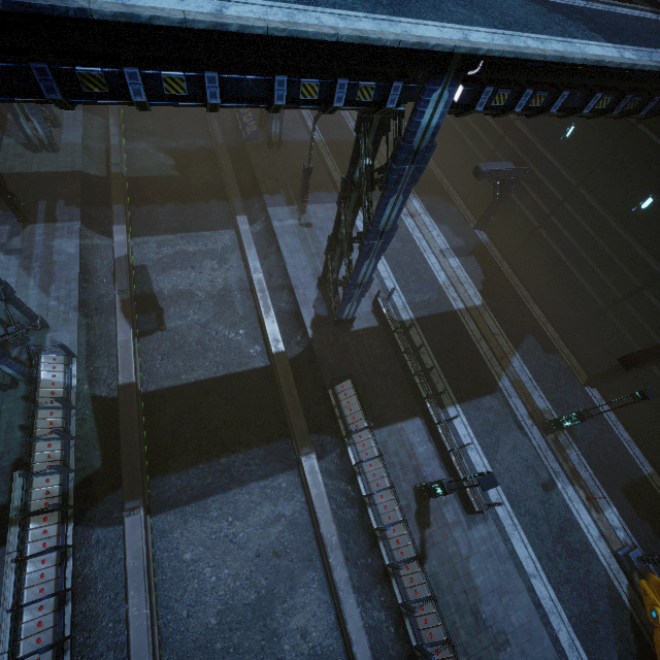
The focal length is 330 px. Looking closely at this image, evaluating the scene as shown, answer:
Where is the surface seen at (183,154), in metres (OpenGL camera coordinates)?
(-10.40, 12.45, -23.36)

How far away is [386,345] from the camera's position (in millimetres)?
17109

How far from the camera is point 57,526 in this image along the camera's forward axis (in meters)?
10.9

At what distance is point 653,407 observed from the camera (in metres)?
16.0

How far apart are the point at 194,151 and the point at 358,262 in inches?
722

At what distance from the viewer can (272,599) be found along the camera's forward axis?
1203 centimetres

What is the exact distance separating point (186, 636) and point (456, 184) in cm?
2959

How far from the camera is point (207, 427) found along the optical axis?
14.6 meters

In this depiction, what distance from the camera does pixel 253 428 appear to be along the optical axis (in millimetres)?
14906

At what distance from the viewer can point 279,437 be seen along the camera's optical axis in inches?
587

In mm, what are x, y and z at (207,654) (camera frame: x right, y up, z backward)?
(-4079, -10826, -11016)

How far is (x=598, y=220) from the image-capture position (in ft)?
54.3

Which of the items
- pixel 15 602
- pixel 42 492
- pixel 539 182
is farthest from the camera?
pixel 539 182

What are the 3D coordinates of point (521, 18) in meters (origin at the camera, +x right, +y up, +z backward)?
(4.90, 7.99, -8.45)

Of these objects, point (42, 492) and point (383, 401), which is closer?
point (42, 492)

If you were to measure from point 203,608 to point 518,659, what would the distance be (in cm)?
1118

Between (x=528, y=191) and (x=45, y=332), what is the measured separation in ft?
85.9

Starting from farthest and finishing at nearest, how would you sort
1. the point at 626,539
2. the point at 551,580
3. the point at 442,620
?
1. the point at 626,539
2. the point at 551,580
3. the point at 442,620

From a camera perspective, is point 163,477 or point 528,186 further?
point 528,186

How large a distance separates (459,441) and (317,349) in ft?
25.9

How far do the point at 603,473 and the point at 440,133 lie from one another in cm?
2481

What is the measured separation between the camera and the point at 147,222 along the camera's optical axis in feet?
64.7

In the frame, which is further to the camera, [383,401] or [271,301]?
[271,301]
